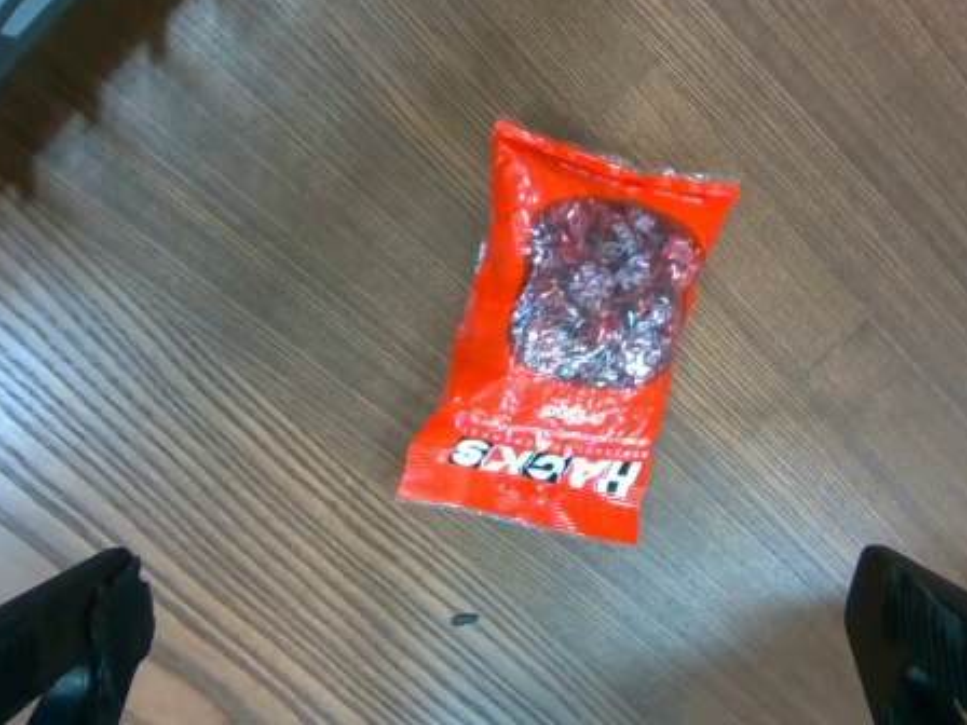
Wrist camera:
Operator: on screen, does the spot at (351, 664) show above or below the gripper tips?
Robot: below
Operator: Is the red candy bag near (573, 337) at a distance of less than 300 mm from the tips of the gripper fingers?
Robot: yes
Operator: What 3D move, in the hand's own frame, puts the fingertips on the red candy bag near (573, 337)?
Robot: right 29 mm, down 52 mm, forward 182 mm
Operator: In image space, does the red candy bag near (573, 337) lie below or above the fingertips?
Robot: above
